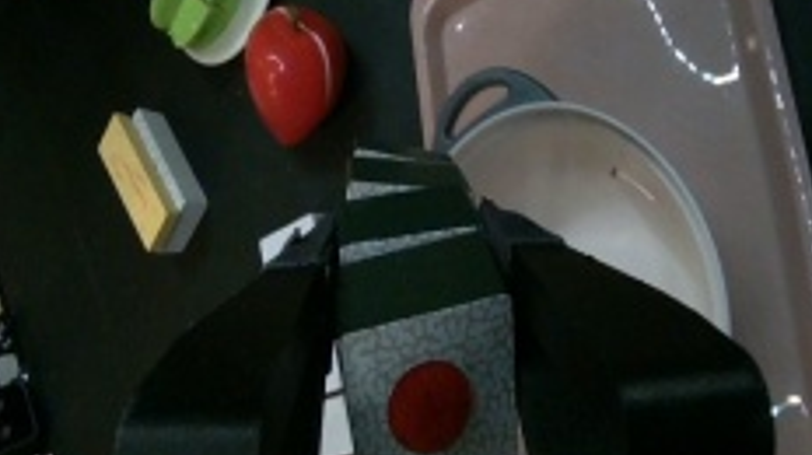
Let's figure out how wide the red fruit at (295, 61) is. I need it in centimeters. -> 5.3
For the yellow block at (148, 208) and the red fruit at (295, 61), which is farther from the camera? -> yellow block
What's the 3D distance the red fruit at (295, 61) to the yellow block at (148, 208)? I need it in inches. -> 5.5
